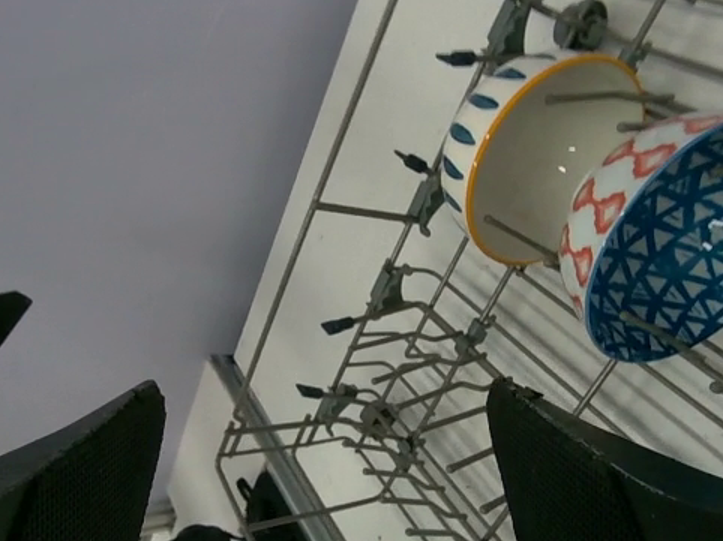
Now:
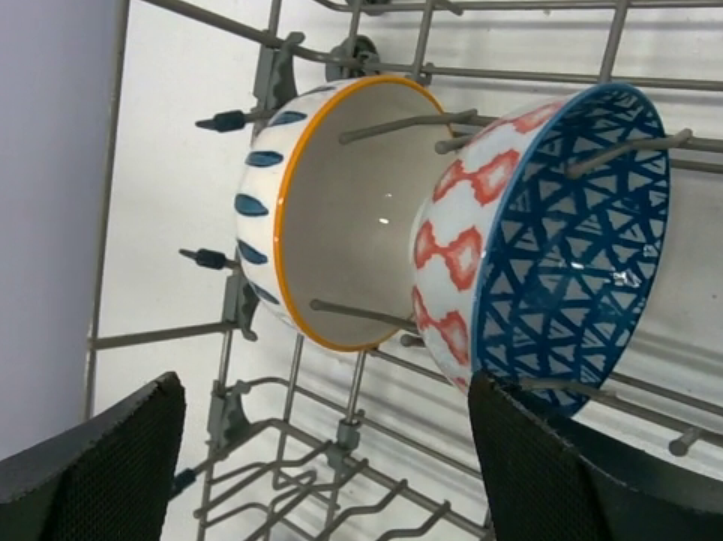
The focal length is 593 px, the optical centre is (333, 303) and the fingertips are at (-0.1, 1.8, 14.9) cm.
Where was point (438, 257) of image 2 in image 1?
[590, 206]
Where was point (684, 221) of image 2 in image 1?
out of view
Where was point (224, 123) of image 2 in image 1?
[458, 60]
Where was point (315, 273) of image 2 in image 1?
[496, 195]
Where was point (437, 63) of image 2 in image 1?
[656, 43]
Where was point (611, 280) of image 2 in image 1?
out of view
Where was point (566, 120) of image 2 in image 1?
out of view
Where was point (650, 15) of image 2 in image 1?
out of view
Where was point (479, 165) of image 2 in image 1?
[645, 148]
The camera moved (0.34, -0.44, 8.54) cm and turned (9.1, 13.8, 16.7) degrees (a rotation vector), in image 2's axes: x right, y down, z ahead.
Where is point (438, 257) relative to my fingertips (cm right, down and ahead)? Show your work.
Match in image 1: (590, 206)
Lens distortion: small
Without the rotation = (590, 206) rotated by (-9.1, -13.8, -16.7) degrees = (410, 259)
Disparity in x = 410 - 438 = -28 px
Pixels from centre = 410 - 333 = 77 px
Depth = (focal length * move right - pixels from centre * move ahead) / disparity = (593 * 0.34 - 77 * 8.54) / (-28) = (201.62 - 657.58) / (-28) = -455.96 / (-28) = 16.3 cm
Right of the camera = (x - centre x) * depth / focal length = (438 - 333) * 16.3 / 593 = 2.9 cm
Down from the camera = (y - centre y) * depth / focal length = (257 - 303) * 16.3 / 593 = -1.3 cm
From the fingertips = (right, down, depth) - fingertips = (2.9, -1.3, 16.3) - (-0.1, 1.8, 14.9) = (3.0, -3.1, 1.4) cm
If I closed now, would that point be between the fingertips? no
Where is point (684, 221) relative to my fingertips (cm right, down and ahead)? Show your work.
Match in image 1: out of view, so can't triangulate
Depth ≈ 23.8 cm
Right of the camera ≈ 14.3 cm
Down from the camera ≈ -3.4 cm
From the fingertips = (right, down, depth) - fingertips = (14.3, -3.4, 23.8) - (-0.1, 1.8, 14.9) = (14.4, -5.2, 8.9) cm
If I closed now, would that point be between the fingertips? no
